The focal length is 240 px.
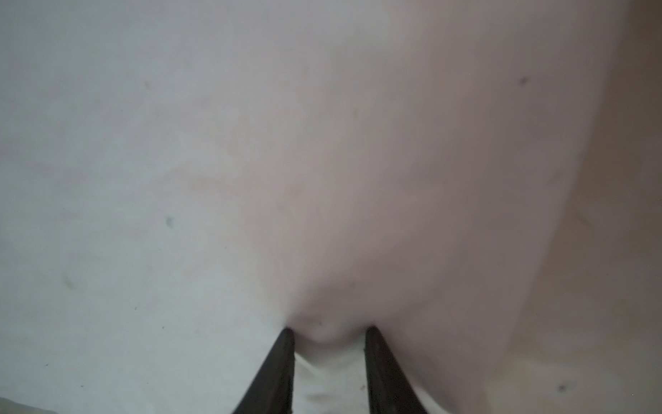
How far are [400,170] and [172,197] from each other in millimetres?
87

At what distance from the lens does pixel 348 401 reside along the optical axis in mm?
122

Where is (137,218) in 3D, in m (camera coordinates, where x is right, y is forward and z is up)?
(-0.084, 0.103, -0.005)

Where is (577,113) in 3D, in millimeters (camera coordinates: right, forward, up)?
(65, 64, 23)

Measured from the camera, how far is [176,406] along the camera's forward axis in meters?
0.152

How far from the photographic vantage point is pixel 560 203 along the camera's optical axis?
0.237ft

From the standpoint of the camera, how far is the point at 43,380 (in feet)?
0.638

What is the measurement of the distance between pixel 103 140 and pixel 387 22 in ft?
0.363

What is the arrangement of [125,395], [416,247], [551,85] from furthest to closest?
[125,395]
[416,247]
[551,85]

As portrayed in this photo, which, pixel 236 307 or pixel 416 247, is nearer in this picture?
pixel 416 247

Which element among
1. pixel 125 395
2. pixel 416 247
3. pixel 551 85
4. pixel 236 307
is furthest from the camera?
pixel 125 395

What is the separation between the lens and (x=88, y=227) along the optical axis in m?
0.112

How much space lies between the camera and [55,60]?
0.284ft

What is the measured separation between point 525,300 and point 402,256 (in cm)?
4.4

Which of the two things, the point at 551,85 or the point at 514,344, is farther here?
the point at 514,344

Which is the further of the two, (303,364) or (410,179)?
(303,364)

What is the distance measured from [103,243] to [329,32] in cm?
13.3

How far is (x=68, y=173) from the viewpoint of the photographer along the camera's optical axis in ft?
0.340

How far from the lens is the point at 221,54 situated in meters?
0.072

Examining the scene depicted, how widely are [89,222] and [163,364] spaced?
8.4cm

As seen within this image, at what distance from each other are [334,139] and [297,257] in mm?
47

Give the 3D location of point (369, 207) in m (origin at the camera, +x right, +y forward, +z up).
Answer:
(0.013, 0.084, 0.000)

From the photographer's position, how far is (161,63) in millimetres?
77
